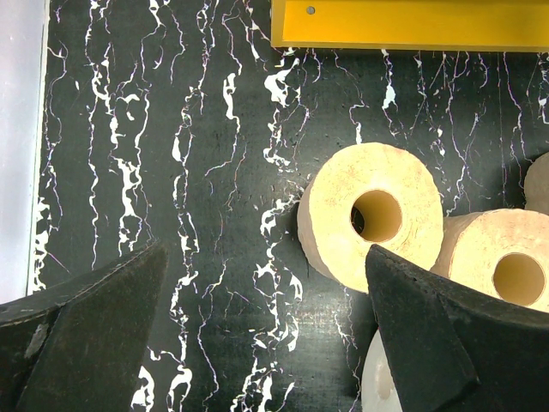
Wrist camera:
The spot at pixel (124,396) and the spot at pixel (252,148): which is further from the camera?
The spot at pixel (252,148)
Tell me the distance from the viewpoint to the spot at pixel (183,79). (in centimetres)
~37.0 centimetres
Work out how far the spot at pixel (44,28) is from the camera's viewpoint. (in centimetres)
~37.2 centimetres
What distance is the spot at pixel (220,164) from the camera at? (in centimetres)
~36.2 centimetres
Checking: how far is the spot at pixel (124,396) from the spot at pixel (183,79)? (in centimetres)
~33.4 centimetres
